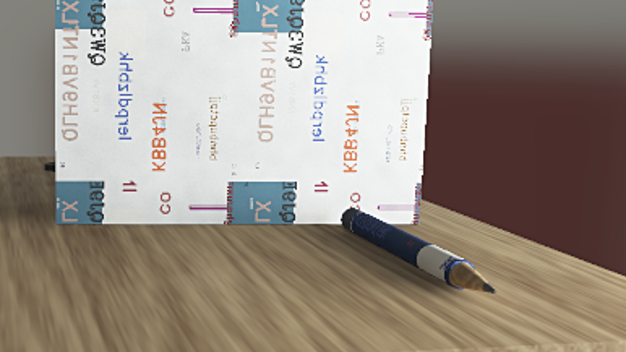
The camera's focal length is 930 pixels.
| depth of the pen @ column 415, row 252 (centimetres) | 35.2 |
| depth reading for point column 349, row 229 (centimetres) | 41.4 |
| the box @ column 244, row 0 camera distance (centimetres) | 40.8 |
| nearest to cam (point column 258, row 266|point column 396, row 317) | point column 396, row 317 |
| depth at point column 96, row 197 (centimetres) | 40.4 |
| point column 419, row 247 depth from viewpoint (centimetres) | 35.2 |
